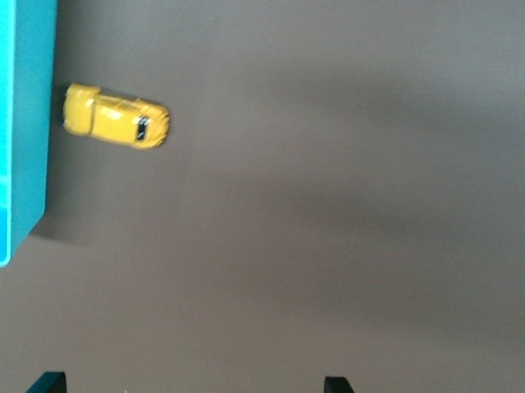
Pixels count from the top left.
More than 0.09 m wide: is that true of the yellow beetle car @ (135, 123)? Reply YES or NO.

NO

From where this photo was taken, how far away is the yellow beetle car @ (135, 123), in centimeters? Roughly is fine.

43 cm

